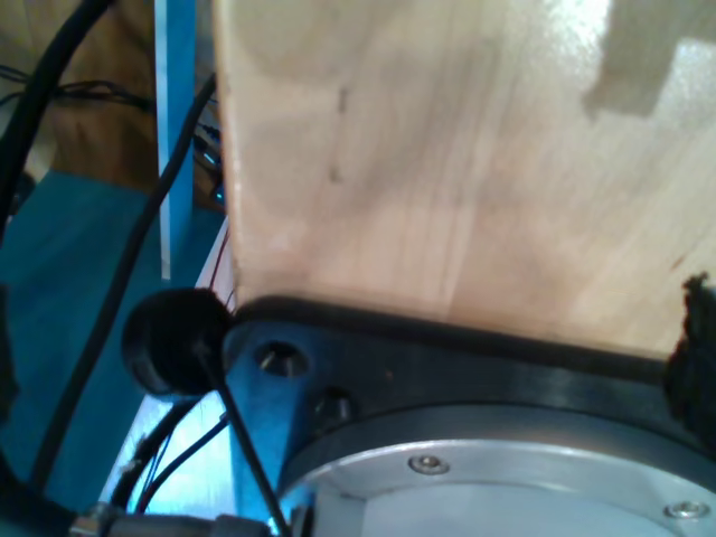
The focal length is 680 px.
Depth of point (x=657, y=503) from the viewer?
=> 143 mm.
What's the straight distance from point (x=113, y=158) over to point (x=657, y=503)?
=> 1175 mm.
Please determine how far apart point (x=182, y=50) and point (x=308, y=148) are.
=> 854 mm.
